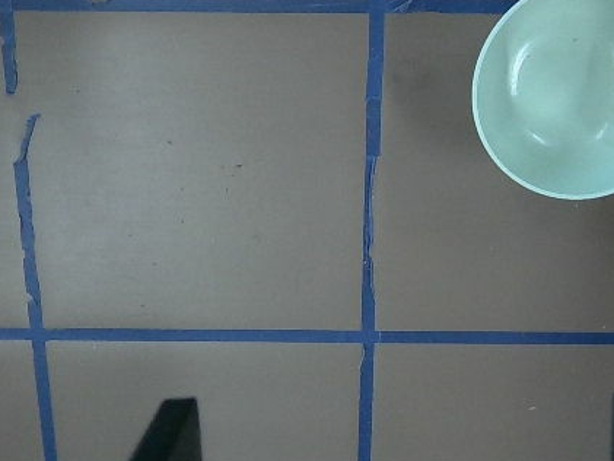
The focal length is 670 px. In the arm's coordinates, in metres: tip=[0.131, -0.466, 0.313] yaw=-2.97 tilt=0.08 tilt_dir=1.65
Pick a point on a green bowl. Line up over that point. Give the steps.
Green bowl: at (584, 85)
Going straight down, the gripper lands at: (373, 167)
Offset right in the image ≈ 0.145 m
Offset up in the image ≈ 0.055 m
Image right, in the arm's axes = (cos(yaw), sin(yaw)) = (cos(-2.97), sin(-2.97)) = (-0.985, -0.171)
Image up, in the arm's axes = (-sin(yaw), cos(yaw)) = (0.171, -0.985)
Move = offset right × image right + offset up × image up = 0.145 × (-0.985, -0.171) + 0.055 × (0.171, -0.985) = (-0.133, -0.079) m
New position = tip + move = (0.131, -0.466) + (-0.133, -0.079) = (-0.002, -0.545) m
Length of the move = √((-0.133)² + (-0.079)²) = 0.155 m
Lined up to begin with (within 0.02 m)? 0.155 ≥ 0.02, so no
